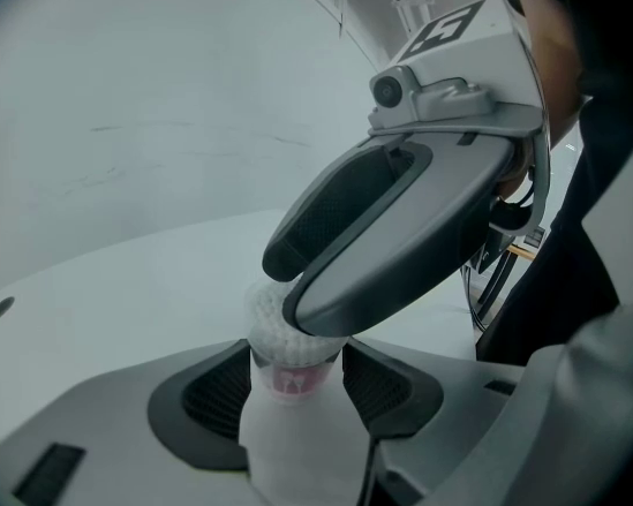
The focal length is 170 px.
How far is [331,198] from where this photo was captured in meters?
0.11

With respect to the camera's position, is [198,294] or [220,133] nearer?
[198,294]

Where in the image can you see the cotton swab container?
(287,347)

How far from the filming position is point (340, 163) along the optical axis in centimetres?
11.5

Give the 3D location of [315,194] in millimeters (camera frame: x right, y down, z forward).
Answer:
(0, -38, 110)

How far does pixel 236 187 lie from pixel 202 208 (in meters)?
0.17

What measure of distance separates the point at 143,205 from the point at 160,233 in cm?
21.8

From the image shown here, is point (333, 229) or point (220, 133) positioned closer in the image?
point (333, 229)

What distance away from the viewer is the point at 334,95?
953mm

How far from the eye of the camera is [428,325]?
20.2 centimetres

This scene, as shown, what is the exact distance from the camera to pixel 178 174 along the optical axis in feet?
1.50

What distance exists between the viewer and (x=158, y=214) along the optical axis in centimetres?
44.6

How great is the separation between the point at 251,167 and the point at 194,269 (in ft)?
2.03

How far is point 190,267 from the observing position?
236 mm

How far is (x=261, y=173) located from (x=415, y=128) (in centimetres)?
78.1

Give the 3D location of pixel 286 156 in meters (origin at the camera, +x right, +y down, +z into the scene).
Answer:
(-0.147, -0.506, 0.828)

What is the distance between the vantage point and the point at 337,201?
4.52 inches

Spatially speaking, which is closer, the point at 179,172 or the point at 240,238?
the point at 240,238
